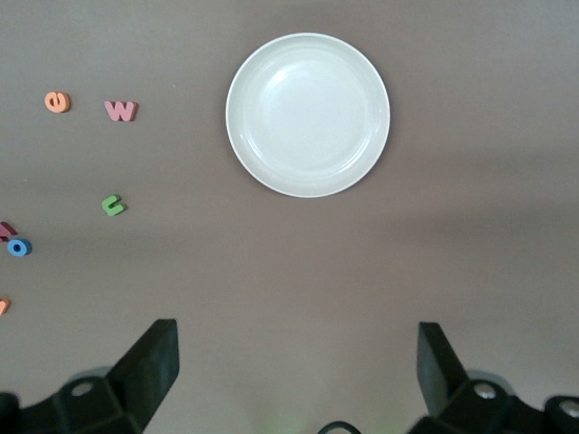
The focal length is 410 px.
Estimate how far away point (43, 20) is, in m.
0.486
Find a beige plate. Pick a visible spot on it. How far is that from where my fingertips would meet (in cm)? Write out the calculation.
Where the fingertips would meet: pixel (301, 331), depth ~ 16.4 cm
Beige plate: pixel (308, 114), depth ~ 51.3 cm
Ahead = object depth - fingertip depth = 51.3 - 16.4 = 34.9 cm
Right of the fingertips ~ -1.4 cm
Down from the fingertips ~ -14.6 cm
Straight-line distance = sqrt(ahead**2 + right**2 + down**2) = sqrt(34.9**2 + (-1.4)**2 + (-14.6)**2) = 37.9 cm
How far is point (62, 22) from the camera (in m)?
0.487
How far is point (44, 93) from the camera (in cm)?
50.8
